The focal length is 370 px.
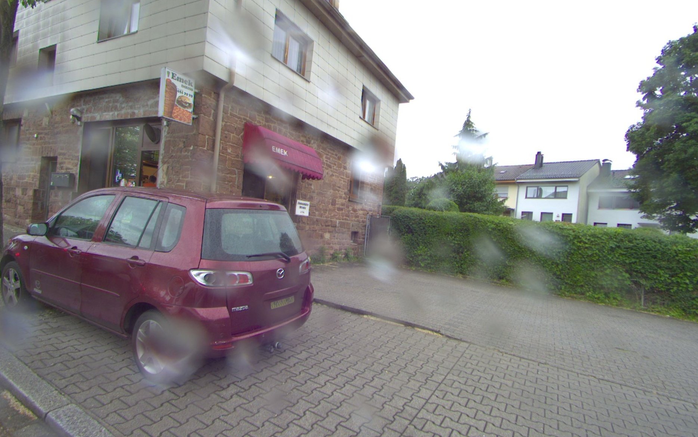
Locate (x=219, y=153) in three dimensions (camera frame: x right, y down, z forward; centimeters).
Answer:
(-274, -131, 784)

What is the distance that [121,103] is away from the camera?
29.1 feet

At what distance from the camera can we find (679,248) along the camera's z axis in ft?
31.9

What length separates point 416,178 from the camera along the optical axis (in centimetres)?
5784

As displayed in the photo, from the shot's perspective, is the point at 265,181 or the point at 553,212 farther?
the point at 553,212

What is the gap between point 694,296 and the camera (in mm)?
9389

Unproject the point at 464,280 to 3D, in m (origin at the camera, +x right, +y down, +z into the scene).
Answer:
(3.64, 1.88, 11.54)

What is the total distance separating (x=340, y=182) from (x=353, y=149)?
135cm

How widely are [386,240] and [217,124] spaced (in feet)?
25.4

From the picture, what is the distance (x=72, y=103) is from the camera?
10028 millimetres

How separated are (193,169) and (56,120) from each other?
5.98m

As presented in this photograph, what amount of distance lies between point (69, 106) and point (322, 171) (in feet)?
23.1

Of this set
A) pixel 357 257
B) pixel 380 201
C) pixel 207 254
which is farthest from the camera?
pixel 380 201

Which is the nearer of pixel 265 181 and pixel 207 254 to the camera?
pixel 207 254

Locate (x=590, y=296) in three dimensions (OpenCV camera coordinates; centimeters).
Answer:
(683, 212, 1038)

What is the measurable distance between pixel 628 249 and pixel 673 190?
15839mm

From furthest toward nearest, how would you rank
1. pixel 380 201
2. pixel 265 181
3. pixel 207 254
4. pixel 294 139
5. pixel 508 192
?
pixel 508 192 > pixel 380 201 > pixel 294 139 > pixel 265 181 > pixel 207 254

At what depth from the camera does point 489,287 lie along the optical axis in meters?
10.8

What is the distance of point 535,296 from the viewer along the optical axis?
32.8ft

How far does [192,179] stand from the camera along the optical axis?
750 cm

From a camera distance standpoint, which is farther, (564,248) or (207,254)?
(564,248)

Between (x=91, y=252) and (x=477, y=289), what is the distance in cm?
895

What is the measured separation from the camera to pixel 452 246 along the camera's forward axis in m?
12.4
